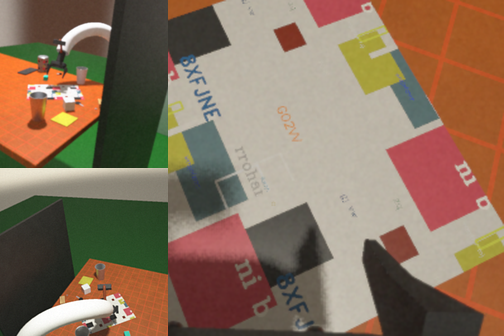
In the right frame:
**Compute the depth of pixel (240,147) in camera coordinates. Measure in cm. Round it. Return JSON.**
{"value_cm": 26}

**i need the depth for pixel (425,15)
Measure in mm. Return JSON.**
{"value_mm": 313}

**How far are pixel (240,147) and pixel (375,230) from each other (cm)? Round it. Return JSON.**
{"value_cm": 9}

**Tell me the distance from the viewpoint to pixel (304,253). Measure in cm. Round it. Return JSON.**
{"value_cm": 25}

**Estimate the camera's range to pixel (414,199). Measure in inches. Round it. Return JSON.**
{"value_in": 11}

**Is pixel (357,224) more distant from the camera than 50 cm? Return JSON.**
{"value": false}

